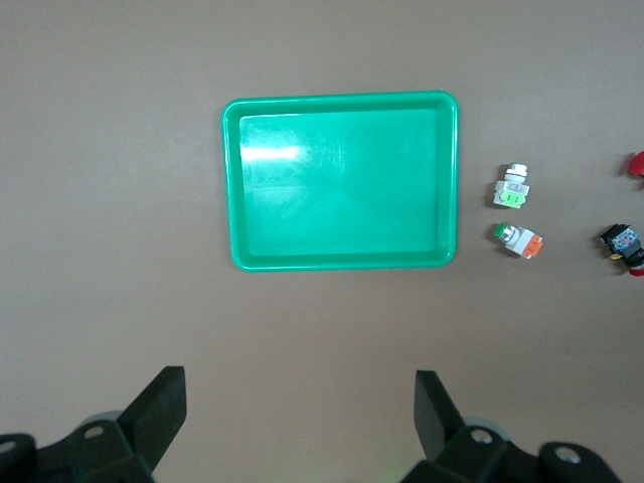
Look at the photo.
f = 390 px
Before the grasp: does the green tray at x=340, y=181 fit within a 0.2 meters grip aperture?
No.
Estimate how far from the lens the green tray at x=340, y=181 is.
Roughly 591 millimeters.
